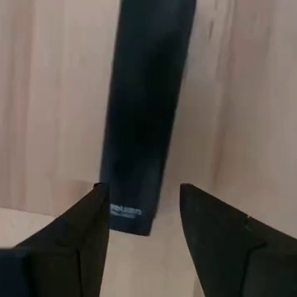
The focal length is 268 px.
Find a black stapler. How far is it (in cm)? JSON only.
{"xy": [145, 116], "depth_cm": 11.7}
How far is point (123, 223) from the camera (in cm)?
12.8
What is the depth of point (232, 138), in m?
0.150
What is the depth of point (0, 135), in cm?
17.3
